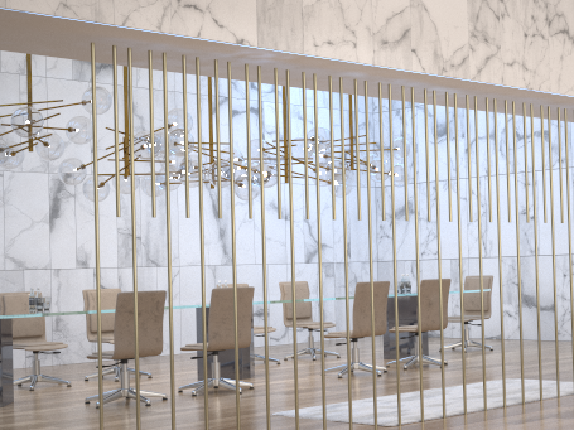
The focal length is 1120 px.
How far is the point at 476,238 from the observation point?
56.1 ft

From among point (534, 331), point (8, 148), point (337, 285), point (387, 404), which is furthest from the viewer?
point (337, 285)

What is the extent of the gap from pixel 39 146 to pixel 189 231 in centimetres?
508

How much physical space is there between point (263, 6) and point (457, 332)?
11244 mm

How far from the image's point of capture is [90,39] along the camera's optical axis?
6.63 metres

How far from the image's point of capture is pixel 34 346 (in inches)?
462

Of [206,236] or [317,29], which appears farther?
[206,236]

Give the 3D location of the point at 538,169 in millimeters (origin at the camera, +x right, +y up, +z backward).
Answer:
(3692, 672, -16228)

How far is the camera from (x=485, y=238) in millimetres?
16976

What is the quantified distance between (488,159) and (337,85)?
4.50ft

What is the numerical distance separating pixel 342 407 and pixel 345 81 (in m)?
2.62

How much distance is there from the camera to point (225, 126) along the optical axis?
16816 mm

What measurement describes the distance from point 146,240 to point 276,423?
780cm

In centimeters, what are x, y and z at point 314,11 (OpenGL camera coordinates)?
(18, 130, -722)

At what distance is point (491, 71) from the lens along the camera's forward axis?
8.36m

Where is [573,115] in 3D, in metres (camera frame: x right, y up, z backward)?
(2.66, 0.93, -10.23)

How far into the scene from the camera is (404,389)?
10.3 meters

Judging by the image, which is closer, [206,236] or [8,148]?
[8,148]

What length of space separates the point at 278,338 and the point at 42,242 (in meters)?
4.18

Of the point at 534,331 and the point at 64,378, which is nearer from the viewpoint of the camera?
the point at 64,378

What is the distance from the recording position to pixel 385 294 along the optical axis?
11.9m

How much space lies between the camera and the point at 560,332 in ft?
52.1

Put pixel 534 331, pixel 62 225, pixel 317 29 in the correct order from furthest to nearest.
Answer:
pixel 534 331 > pixel 62 225 > pixel 317 29
